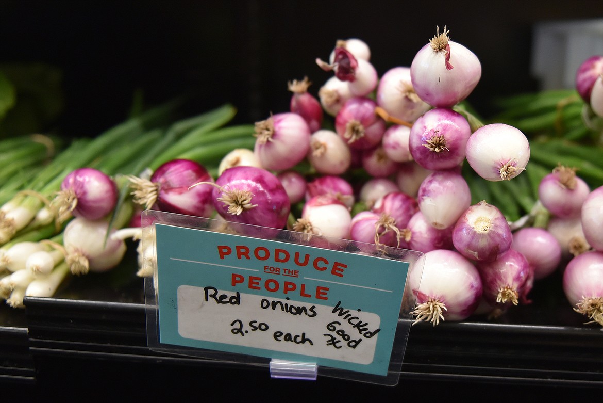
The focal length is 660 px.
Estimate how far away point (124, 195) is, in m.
0.561
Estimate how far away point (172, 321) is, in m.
0.485
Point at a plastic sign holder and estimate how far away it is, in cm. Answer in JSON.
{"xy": [276, 299], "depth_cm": 47.0}
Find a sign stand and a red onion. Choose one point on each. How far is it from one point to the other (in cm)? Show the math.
Sign stand: at (293, 370), depth ≈ 48.9 cm
Red onion: at (176, 189), depth ≈ 50.4 cm
Offset in the image plane ≈ 16.2 cm
Depth offset = 50.4 − 48.9 = 1.5 cm
Straight-line distance = √(offset in the image plane² + depth offset²) = √(16.2² + 1.5²) = 16.3 cm
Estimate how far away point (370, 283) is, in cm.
45.7
